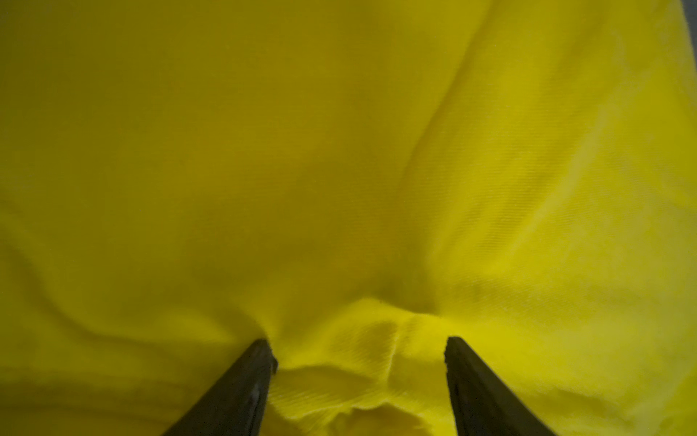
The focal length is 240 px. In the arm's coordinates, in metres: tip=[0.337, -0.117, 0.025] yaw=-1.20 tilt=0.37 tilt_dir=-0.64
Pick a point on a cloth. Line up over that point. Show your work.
Cloth: pixel (352, 180)
Going straight down, the gripper lands at: (346, 342)
Error right in the image: about 0.003 m
Error up in the image: about 0.062 m
Image right, in the arm's axes = (cos(yaw), sin(yaw)) = (cos(-1.20), sin(-1.20)) = (0.362, -0.932)
Image up, in the arm's axes = (-sin(yaw), cos(yaw)) = (0.932, 0.362)
Move = error right * image right + error up * image up = 0.003 * (0.362, -0.932) + 0.062 * (0.932, 0.362) = (0.059, 0.020) m
Target = tip + move = (0.337, -0.117) + (0.059, 0.020) = (0.396, -0.097) m
Distance to move = sqrt(0.059^2 + 0.020^2) = 0.062 m
Already lined up (within 0.02 m)? 0.062 >= 0.02, so no
